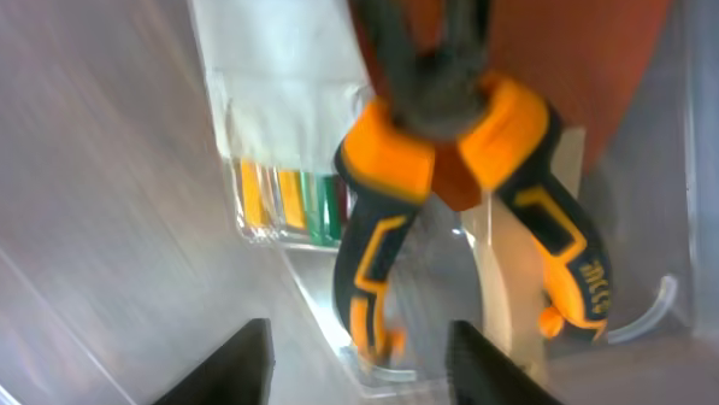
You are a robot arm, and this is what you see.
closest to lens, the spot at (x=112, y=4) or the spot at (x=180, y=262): the spot at (x=112, y=4)
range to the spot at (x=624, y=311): 17.8 cm
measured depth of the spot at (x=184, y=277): 18.9 cm
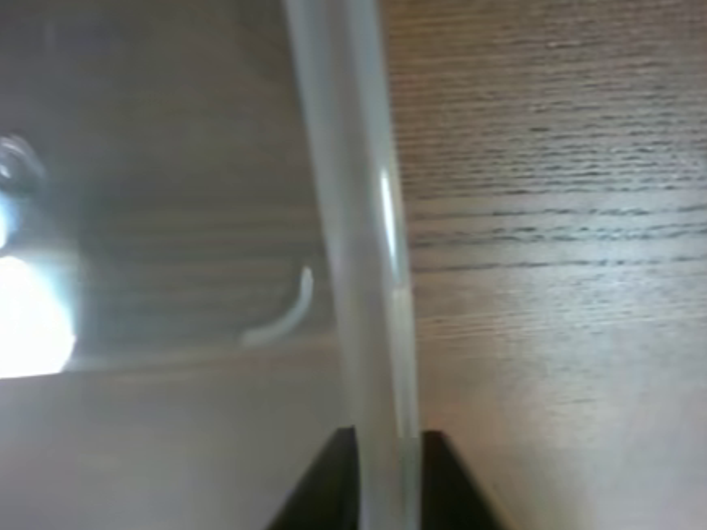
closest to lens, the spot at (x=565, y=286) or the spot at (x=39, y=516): the spot at (x=565, y=286)
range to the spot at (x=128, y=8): 13.1 cm
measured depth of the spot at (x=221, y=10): 13.0 cm
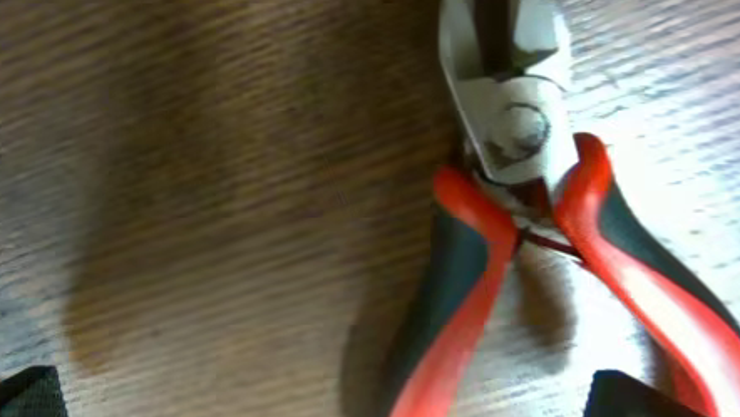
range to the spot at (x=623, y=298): 8.7 cm
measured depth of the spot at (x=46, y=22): 6.9 cm
